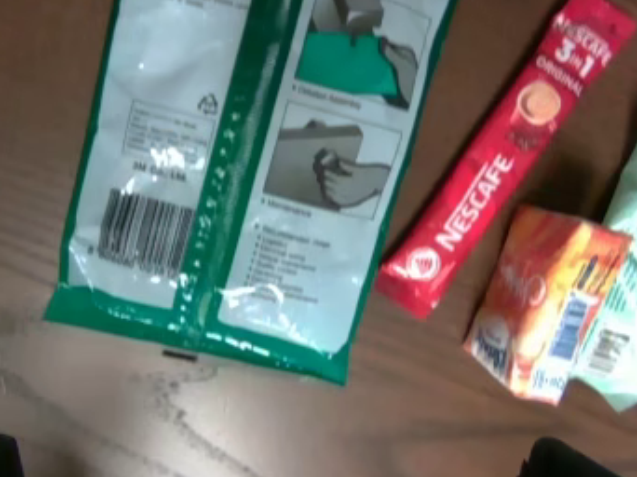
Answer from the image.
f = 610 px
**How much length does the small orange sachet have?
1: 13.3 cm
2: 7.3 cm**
2

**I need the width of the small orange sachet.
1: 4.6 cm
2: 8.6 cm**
1

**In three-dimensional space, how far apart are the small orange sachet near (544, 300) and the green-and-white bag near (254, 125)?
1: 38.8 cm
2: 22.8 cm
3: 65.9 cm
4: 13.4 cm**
4

